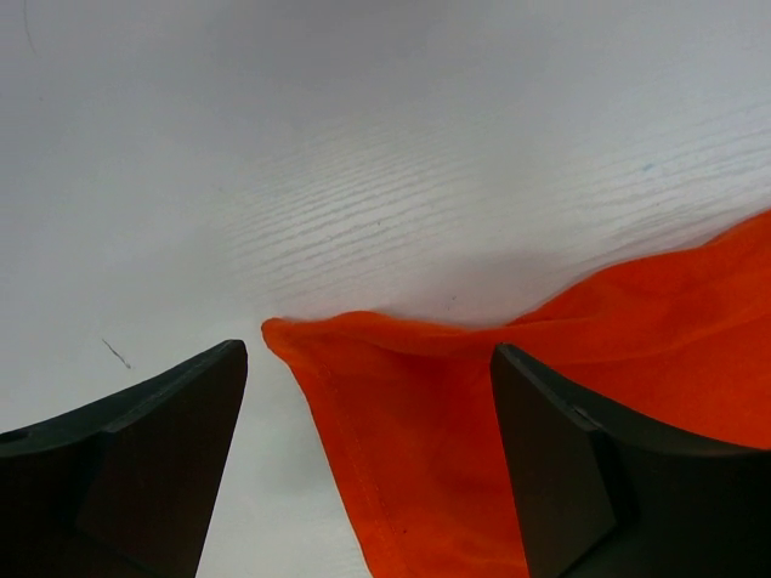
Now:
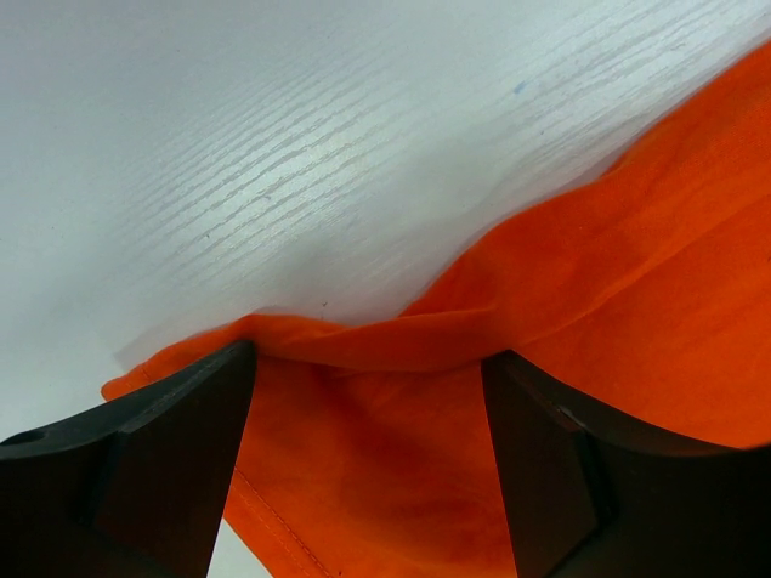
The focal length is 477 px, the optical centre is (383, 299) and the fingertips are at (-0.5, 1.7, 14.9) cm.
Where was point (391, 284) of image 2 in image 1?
[511, 295]
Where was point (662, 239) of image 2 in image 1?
[743, 304]
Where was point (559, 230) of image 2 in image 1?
[660, 279]
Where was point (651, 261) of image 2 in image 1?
[731, 322]
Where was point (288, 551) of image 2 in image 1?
[367, 499]
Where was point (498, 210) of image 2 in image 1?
[613, 256]
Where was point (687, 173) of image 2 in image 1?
out of view
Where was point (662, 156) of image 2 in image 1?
[753, 239]
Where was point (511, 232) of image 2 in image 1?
[619, 274]
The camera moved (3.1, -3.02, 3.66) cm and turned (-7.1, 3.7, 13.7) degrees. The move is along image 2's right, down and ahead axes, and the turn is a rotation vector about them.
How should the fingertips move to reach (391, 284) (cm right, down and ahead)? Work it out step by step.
In image 1: (511, 295)
Lens distortion: small
Corrected for the turn = (511, 295) rotated by (7.1, -3.7, -13.7) degrees = (469, 210)
Parallax in x = 469 - 391 = 78 px
Pixels from centre = 469 - 383 = 86 px
Depth = (focal length * move right - pixels from centre * move ahead) / parallax = (477 * 3.1 - 86 * 3.66) / 78 = (1478.7 - 314.76) / 78 = 1163.94 / 78 = 14.9 cm
Right of the camera = (x - centre x) * depth / focal length = (391 - 383) * 14.9 / 477 = 0.2 cm
Down from the camera = (y - centre y) * depth / focal length = (284 - 299) * 14.9 / 477 = -0.5 cm
Offset = (right, down, depth) - fingertips = (0.2, -0.5, 14.9) - (-0.5, 1.7, 14.9) = (0.7, -2.2, 0.0) cm
Between the fingers? no
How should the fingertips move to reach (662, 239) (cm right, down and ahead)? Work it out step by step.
In image 1: (743, 304)
Lens distortion: small
Corrected for the turn = (743, 304) rotated by (7.1, -3.7, -13.7) degrees = (687, 167)
Parallax in y = 167 - 239 = -72 px
Pixels from centre = 167 - 299 = -132 px
Depth = (focal length * move down - pixels from centre * move ahead) / parallax = (477 * (-3.02) - (-132) * 3.66) / (-72) = (-1440.54 - (-483.12)) / (-72) = -957.42 / (-72) = 13.3 cm
Right of the camera = (x - centre x) * depth / focal length = (662 - 383) * 13.3 / 477 = 7.8 cm
Down from the camera = (y - centre y) * depth / focal length = (239 - 299) * 13.3 / 477 = -1.7 cm
Offset = (right, down, depth) - fingertips = (7.8, -1.7, 13.3) - (-0.5, 1.7, 14.9) = (8.3, -3.4, -1.6) cm
Between the fingers? no
